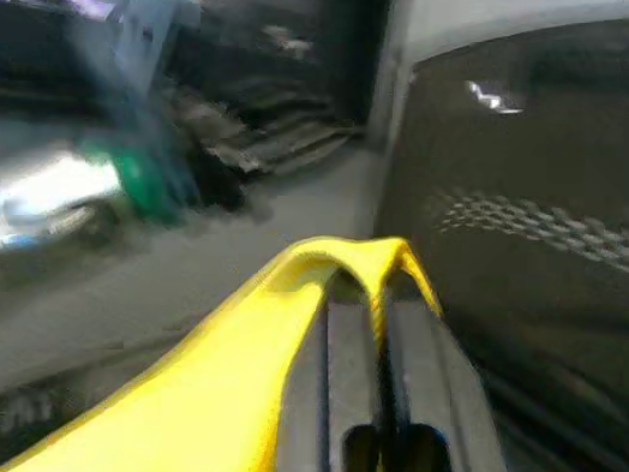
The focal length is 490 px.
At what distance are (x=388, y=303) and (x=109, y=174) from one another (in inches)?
7.94

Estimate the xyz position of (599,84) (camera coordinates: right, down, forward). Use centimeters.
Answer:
(19.3, -10.2, 32.2)

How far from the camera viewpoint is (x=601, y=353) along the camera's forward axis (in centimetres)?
32.9

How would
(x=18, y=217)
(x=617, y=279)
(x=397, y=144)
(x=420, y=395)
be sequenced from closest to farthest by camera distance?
(x=420, y=395) < (x=18, y=217) < (x=617, y=279) < (x=397, y=144)

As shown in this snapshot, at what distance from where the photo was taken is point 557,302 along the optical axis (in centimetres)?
35.1

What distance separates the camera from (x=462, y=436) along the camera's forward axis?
0.217 ft

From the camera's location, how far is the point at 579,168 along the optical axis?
0.334 meters

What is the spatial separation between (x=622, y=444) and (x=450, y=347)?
12.82 inches

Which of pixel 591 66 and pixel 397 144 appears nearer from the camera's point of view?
pixel 591 66

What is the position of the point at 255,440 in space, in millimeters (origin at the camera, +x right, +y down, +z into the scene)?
(-10, 33, 80)

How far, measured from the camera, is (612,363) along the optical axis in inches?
12.76

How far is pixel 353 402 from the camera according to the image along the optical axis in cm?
7.0

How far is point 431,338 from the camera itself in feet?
0.258

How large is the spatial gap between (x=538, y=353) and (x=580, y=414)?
4.7 cm

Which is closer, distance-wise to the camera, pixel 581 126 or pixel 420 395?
pixel 420 395

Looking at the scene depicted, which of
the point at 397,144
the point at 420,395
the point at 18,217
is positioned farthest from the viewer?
the point at 397,144

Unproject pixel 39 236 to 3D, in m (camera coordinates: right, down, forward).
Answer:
(-0.134, 0.000, 0.237)

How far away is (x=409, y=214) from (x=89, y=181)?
0.296m

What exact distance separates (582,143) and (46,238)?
1.106ft

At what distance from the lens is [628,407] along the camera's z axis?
31.9cm

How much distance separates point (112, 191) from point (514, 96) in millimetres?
302

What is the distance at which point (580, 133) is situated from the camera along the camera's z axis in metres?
0.333

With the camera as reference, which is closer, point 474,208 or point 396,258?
point 396,258
